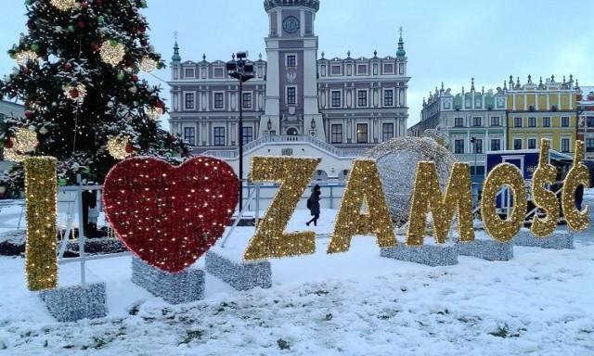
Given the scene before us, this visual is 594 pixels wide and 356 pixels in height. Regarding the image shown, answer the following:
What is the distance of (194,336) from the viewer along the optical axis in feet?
18.1

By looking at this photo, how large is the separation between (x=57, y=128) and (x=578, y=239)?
14.3 metres

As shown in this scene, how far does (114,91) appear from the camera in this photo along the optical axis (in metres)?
10.8

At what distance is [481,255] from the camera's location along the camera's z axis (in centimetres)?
1022

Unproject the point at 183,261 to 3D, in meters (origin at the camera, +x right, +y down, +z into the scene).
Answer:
(-1.69, 1.25, 6.68)

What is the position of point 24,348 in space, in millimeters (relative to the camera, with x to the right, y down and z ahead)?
(-3125, 1954, 5141)

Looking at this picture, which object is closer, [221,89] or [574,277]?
[574,277]

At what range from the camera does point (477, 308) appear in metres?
6.60

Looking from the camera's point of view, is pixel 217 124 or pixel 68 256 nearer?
pixel 68 256

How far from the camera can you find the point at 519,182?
9.98m

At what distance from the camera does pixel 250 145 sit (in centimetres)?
3481

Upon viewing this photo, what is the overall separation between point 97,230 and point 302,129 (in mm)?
30171

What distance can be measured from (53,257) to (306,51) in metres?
37.2

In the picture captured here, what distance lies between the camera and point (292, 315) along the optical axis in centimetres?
627

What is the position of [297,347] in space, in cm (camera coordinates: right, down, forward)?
(1, 195, 515)

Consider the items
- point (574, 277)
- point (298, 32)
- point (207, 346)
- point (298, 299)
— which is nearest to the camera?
point (207, 346)

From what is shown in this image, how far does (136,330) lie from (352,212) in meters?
4.10

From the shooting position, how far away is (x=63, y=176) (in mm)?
9453

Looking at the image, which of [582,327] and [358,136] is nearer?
[582,327]

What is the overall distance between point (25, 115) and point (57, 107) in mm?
657

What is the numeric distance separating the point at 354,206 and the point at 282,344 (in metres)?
3.43

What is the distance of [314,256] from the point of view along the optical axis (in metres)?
10.5

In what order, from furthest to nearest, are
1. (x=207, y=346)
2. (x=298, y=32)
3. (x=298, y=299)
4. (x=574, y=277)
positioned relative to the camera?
(x=298, y=32) > (x=574, y=277) > (x=298, y=299) > (x=207, y=346)
